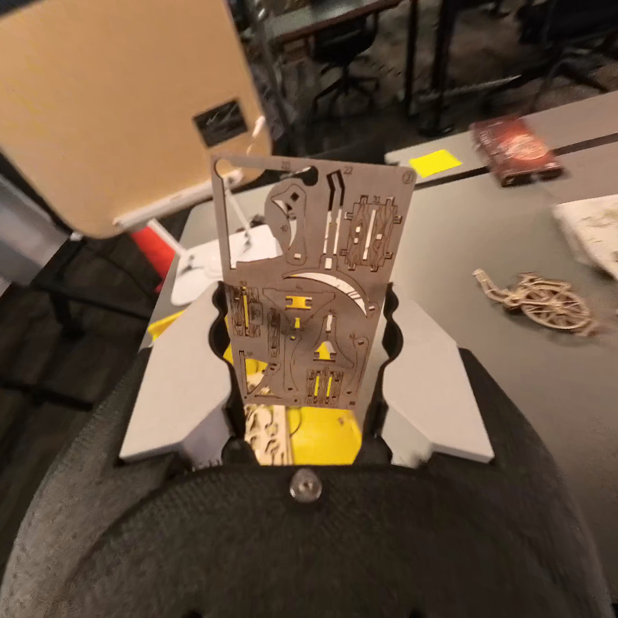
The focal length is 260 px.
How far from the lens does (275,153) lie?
231.1 centimetres

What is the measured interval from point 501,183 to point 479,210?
73 mm

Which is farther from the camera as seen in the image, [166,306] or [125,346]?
[125,346]

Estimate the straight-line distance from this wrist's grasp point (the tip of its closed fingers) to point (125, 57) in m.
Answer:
0.406

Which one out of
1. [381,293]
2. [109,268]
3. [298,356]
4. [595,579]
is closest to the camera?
[595,579]

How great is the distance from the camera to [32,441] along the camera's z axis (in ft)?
4.072

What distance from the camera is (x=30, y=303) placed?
190.9 cm

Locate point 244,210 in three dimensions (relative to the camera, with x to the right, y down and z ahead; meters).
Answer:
(-0.164, -0.249, 0.654)

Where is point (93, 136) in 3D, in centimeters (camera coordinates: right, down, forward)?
(-29.4, -23.5, 35.3)

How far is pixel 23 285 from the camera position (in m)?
1.999

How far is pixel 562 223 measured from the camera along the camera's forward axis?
1.324 ft

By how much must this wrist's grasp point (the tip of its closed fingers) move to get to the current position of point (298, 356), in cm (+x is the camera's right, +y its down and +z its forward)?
(-0.7, 4.5, 1.4)

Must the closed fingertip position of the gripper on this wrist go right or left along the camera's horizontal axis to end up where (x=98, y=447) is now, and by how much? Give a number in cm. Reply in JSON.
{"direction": "left", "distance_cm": 4.9}

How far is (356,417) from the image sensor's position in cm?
32.1

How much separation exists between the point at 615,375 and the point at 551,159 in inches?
15.60

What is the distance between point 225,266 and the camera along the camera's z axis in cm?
13.7

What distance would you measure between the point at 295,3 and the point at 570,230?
5.744 meters

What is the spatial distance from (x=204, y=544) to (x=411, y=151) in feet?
2.480

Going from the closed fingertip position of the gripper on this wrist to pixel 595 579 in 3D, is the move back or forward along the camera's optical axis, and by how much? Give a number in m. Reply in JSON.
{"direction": "back", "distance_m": 0.109}

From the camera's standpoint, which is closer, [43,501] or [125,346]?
[43,501]

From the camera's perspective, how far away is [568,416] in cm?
27.0

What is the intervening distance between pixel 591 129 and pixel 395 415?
78.5 centimetres

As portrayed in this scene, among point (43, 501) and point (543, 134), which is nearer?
point (43, 501)

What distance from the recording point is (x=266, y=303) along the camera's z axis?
14.8cm

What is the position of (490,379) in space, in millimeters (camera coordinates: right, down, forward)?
(54, 21, 78)

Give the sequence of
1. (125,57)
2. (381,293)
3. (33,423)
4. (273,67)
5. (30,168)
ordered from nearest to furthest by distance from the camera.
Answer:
(381,293) → (125,57) → (30,168) → (273,67) → (33,423)
